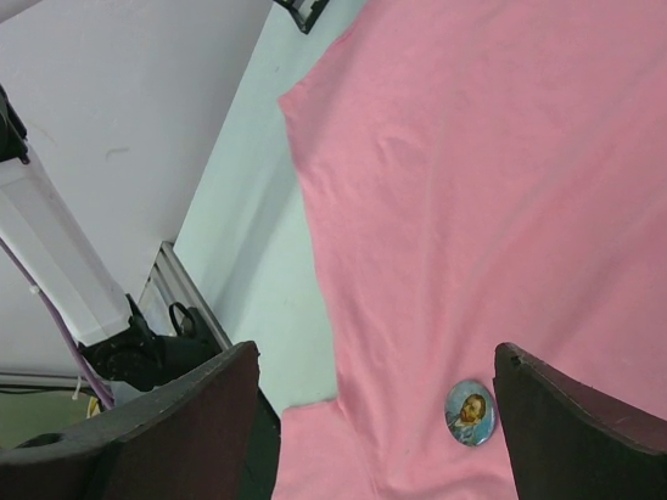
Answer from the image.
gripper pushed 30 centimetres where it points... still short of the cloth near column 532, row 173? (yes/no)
no
